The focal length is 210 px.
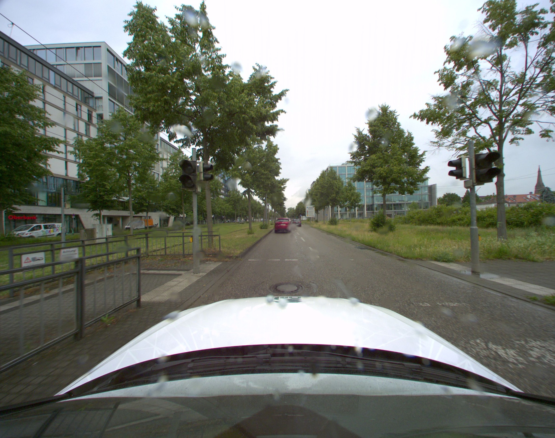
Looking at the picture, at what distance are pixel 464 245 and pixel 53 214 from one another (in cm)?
5343

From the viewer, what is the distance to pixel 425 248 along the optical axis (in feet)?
25.5

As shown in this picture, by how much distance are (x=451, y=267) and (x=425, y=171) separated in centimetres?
1411

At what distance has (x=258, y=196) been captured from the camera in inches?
1460

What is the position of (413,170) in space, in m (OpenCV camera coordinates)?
(9.88, -3.51, 15.52)

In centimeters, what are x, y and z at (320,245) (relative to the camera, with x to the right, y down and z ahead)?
(221, 153, 1176)

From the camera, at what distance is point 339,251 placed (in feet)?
31.7

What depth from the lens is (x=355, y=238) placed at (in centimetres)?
1381

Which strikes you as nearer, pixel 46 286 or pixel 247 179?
pixel 46 286

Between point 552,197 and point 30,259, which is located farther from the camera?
point 552,197

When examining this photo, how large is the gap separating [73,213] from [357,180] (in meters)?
49.5

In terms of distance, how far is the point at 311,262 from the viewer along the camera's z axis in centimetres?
728

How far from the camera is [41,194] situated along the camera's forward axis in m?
34.0

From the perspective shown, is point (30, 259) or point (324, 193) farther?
point (324, 193)

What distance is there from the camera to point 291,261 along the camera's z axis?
24.5 ft

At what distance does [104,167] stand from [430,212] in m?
34.1

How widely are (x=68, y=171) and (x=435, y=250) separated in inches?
2144

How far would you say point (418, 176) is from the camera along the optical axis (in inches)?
657

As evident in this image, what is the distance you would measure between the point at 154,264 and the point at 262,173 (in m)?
11.7

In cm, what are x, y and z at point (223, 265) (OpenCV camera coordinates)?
(-188, 152, 669)

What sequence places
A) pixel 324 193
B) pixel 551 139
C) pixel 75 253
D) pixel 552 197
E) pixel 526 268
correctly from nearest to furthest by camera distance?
pixel 75 253
pixel 526 268
pixel 551 139
pixel 324 193
pixel 552 197

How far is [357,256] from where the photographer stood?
8.13 m

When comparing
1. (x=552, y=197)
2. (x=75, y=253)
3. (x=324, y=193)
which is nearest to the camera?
(x=75, y=253)
